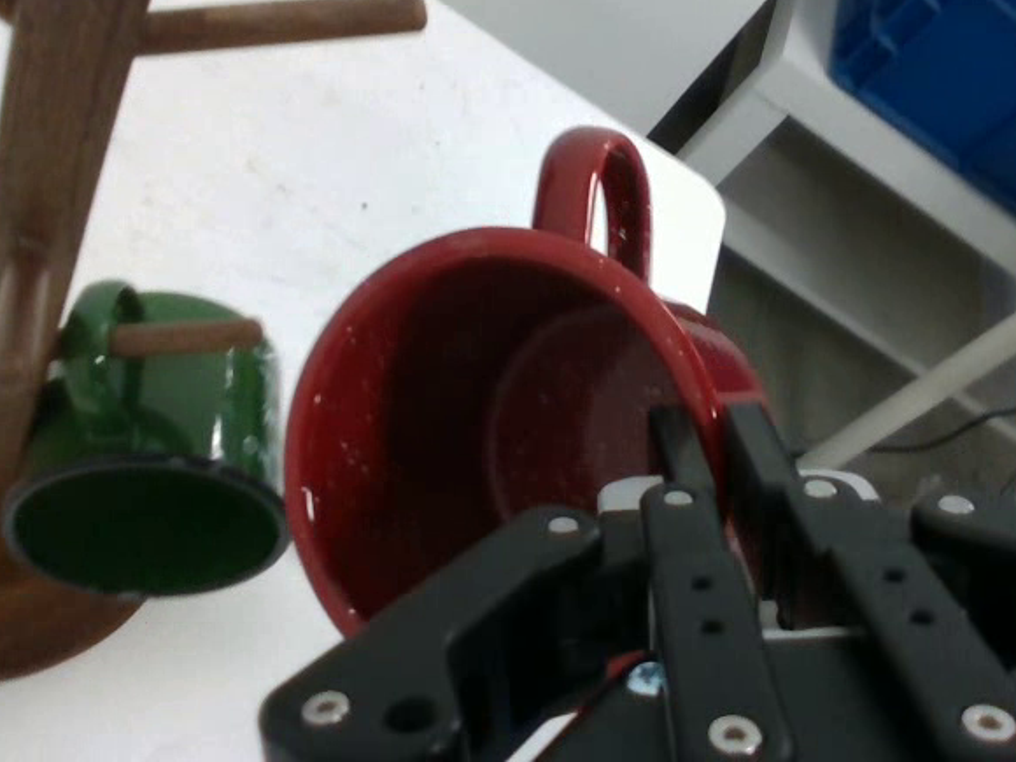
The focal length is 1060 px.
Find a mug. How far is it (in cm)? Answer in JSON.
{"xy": [146, 491], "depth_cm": 38.7}
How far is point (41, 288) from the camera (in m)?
0.28
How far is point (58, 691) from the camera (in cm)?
40.3
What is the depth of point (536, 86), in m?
0.74
